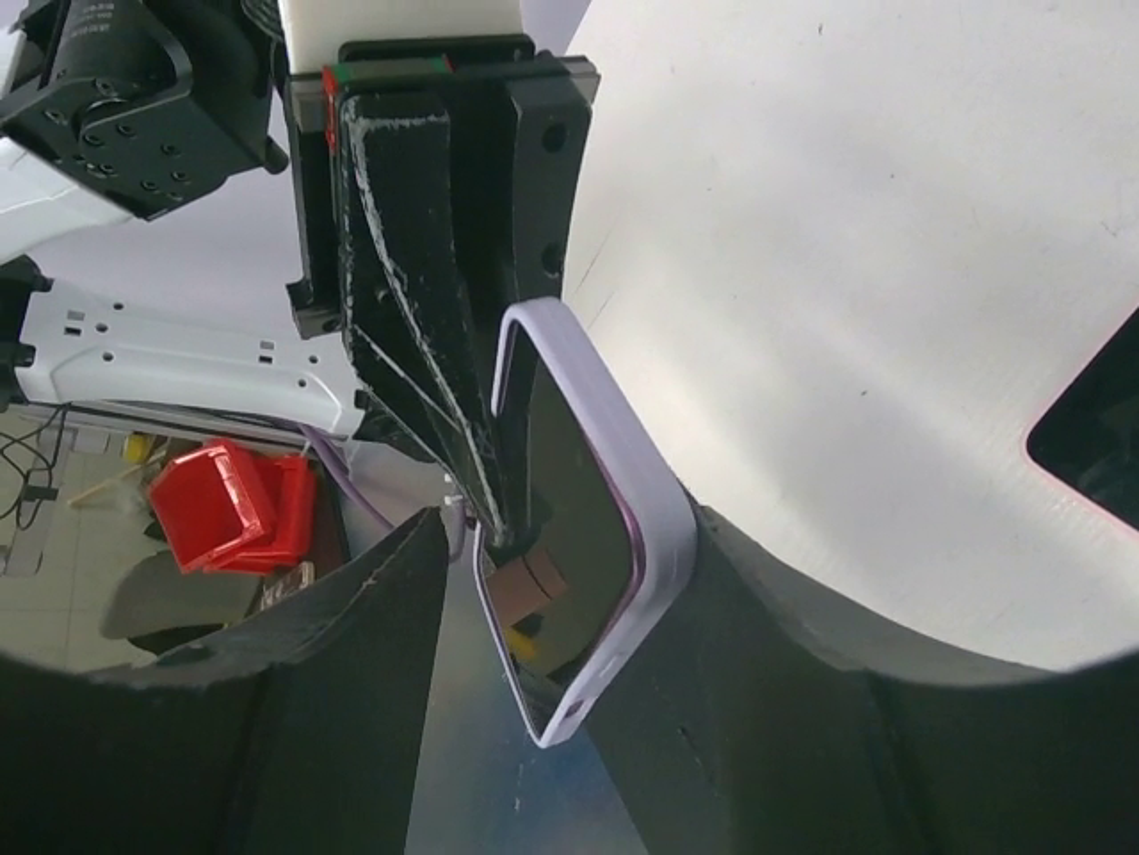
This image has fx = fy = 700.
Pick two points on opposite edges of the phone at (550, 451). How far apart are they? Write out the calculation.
Actual span ≈ 8.5 cm
Endpoints: (504, 316), (623, 663)
Apparent span = sqrt((623 - 504)^2 + (663 - 316)^2) = 367 px
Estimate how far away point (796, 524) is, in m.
0.37
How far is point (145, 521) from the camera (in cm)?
296.3
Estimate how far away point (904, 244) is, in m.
0.36
